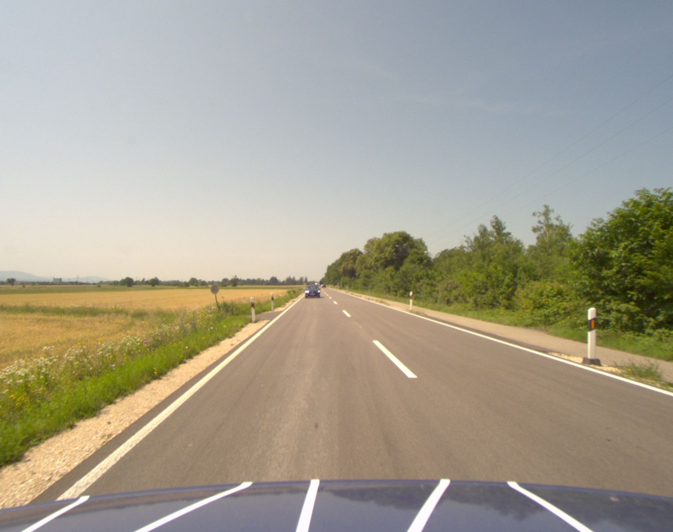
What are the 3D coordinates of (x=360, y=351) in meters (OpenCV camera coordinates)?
(0.57, 2.11, 9.36)

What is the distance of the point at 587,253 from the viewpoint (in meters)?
13.0

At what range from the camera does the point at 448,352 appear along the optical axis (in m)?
9.33

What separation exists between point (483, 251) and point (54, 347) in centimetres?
7099

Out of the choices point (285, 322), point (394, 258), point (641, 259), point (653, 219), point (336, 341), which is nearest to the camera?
point (336, 341)

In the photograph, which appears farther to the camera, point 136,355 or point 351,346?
point 351,346

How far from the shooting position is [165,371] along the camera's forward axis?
23.2 ft

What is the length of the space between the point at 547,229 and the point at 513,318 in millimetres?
48889

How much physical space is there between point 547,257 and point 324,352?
50232 mm

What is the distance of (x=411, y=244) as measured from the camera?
5962 cm

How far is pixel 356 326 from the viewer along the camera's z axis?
48.7ft

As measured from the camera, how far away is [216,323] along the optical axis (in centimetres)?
1589

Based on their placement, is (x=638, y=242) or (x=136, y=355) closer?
(x=136, y=355)

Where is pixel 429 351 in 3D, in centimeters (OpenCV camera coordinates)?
(222, 211, 940)

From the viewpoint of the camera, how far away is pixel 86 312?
25.7m

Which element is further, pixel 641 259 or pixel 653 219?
pixel 653 219

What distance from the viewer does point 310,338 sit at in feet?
38.4

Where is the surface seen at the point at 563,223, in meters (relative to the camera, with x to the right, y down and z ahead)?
(28.85, -5.24, 51.45)

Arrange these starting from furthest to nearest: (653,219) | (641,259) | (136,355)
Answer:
1. (653,219)
2. (641,259)
3. (136,355)

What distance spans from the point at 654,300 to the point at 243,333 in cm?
1303

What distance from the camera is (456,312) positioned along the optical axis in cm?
2363

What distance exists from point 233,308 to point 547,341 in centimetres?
1650

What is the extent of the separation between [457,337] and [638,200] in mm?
7514
